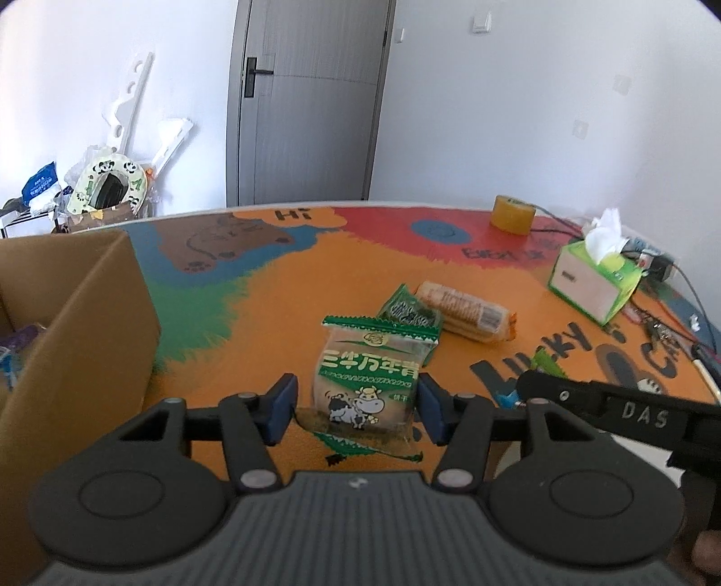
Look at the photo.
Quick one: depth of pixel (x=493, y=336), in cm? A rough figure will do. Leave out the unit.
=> 26
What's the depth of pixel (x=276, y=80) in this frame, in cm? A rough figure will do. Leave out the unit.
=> 145
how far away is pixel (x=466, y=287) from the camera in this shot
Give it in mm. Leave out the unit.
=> 353
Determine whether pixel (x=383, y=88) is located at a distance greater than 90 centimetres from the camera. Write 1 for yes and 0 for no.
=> 1
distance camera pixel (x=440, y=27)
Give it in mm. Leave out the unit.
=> 1086
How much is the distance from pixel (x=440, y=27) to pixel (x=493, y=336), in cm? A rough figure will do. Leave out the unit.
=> 152
